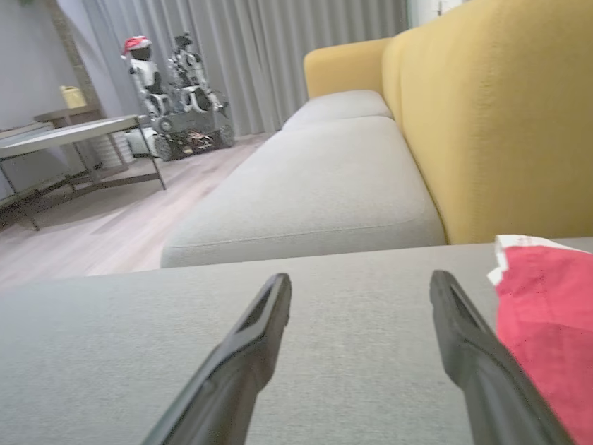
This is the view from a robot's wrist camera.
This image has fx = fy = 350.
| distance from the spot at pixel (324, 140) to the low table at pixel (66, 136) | 63 in |
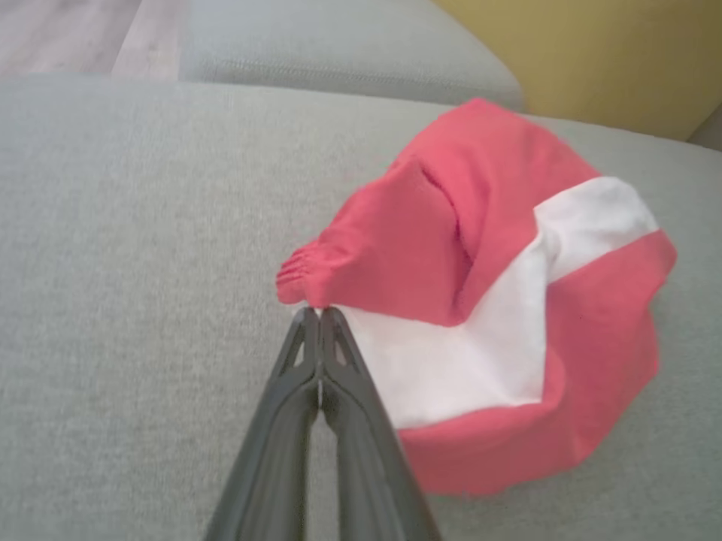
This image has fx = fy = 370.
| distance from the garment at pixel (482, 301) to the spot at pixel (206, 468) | 5 in |
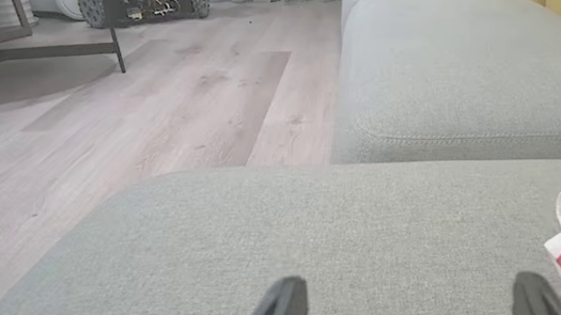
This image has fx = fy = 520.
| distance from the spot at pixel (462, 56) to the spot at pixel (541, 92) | 7 in |
